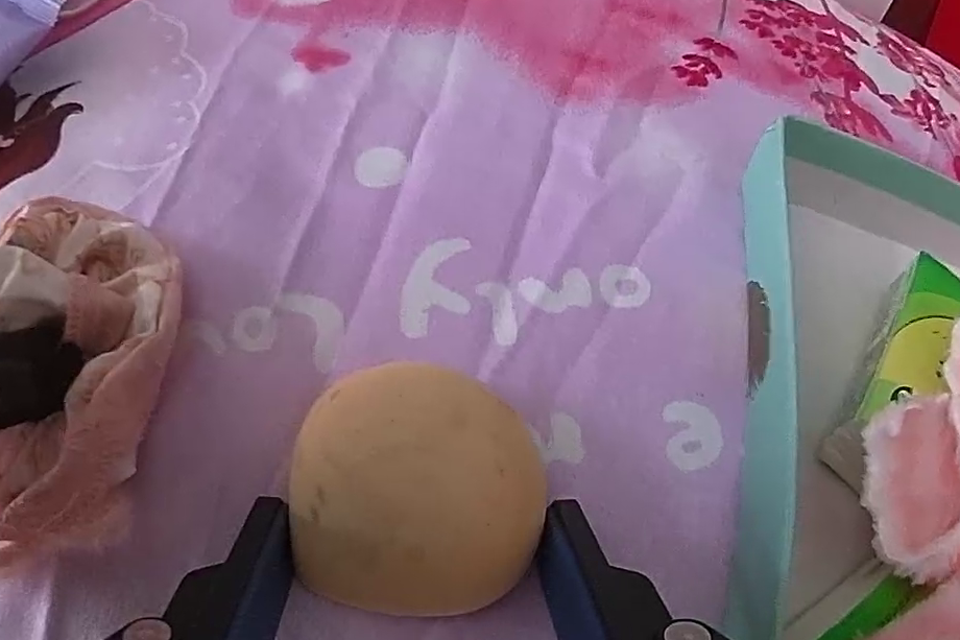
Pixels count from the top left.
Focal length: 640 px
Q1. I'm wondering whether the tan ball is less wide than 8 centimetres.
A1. Yes

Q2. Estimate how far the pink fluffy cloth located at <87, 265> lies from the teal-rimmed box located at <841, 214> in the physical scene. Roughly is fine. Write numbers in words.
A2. Twenty centimetres

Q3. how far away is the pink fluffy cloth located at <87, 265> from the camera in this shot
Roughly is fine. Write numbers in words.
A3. Thirteen centimetres

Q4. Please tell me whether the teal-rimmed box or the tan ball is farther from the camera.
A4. The teal-rimmed box

